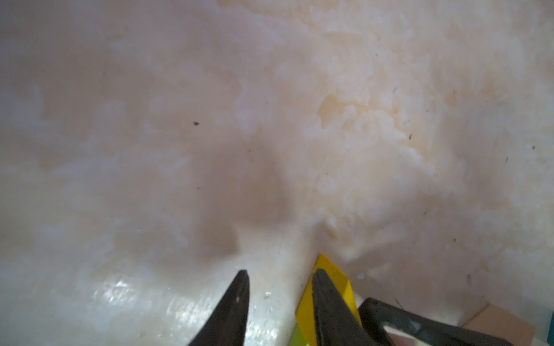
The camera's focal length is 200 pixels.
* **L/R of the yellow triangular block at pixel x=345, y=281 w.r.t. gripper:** right
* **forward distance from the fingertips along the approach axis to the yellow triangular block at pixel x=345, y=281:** 6 millimeters
